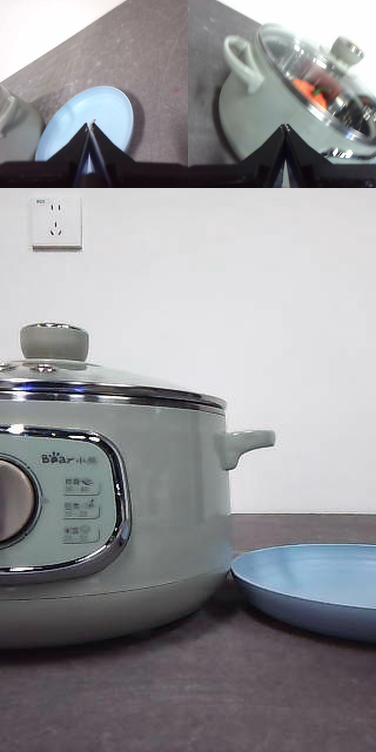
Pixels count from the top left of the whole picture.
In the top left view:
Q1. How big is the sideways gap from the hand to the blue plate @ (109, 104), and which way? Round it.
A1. 4 cm right.

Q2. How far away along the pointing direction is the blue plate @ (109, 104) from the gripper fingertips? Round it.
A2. 19 cm.

